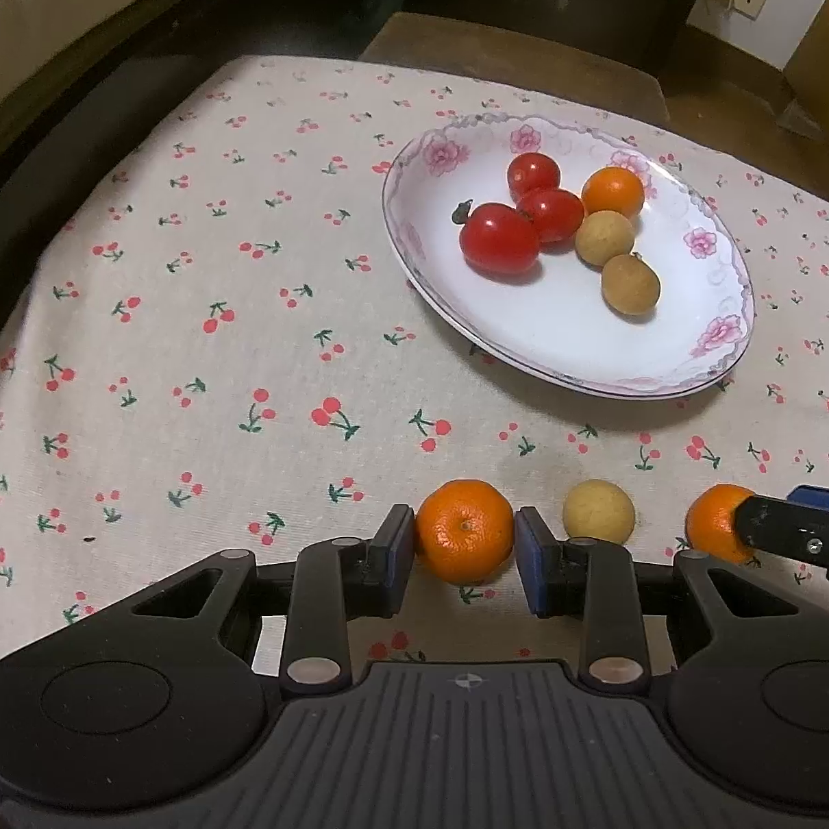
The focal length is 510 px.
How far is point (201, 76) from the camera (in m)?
0.282
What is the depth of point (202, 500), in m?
0.164
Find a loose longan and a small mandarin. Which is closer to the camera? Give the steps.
Loose longan: at (598, 511), depth ≈ 17.3 cm
Small mandarin: at (464, 531), depth ≈ 14.6 cm
Depths: 14.6 < 17.3
Closer: small mandarin
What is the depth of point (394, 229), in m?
0.194
